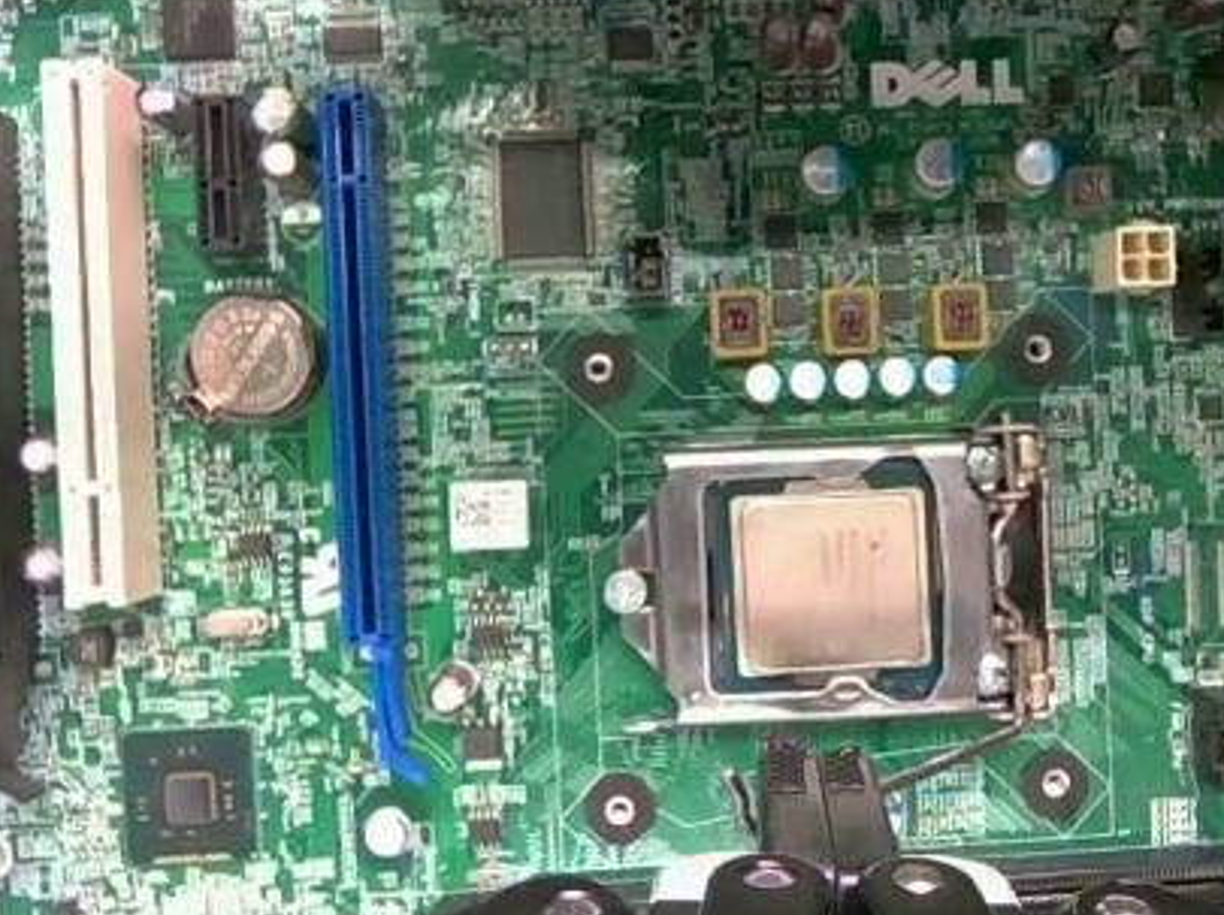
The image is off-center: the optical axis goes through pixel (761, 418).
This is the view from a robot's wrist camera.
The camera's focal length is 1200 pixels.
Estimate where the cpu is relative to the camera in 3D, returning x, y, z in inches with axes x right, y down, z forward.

(0.5, 1.1, 7.9)

